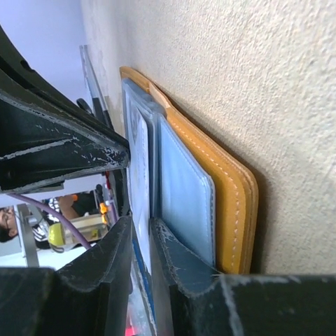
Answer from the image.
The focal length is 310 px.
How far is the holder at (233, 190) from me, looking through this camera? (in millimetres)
Roughly 75 mm from the viewpoint.
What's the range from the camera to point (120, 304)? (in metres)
Looks like 0.087 m.
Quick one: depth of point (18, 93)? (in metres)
Around 0.151 m.
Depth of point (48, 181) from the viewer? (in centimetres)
Around 17.9 cm.
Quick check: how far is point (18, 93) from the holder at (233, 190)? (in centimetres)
It's about 12.8 cm.
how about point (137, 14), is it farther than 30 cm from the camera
No
